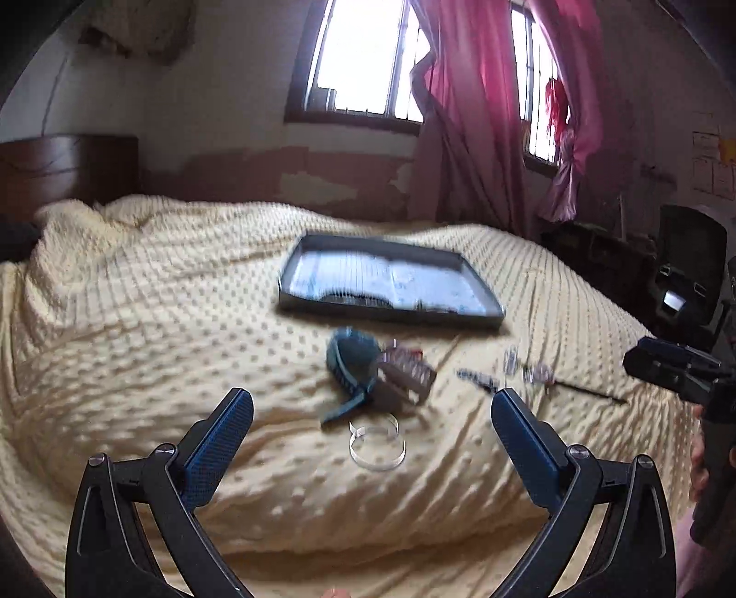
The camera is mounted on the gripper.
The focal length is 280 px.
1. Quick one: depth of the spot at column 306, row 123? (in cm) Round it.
107 cm.
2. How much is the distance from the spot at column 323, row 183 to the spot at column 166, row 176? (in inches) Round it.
34 in.
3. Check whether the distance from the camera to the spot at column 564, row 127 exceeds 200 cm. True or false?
False.
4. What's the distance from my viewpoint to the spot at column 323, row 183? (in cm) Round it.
120 cm.
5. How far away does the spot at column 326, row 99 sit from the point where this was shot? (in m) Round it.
1.08 m.
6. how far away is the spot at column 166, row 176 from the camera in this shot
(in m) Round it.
1.08 m.
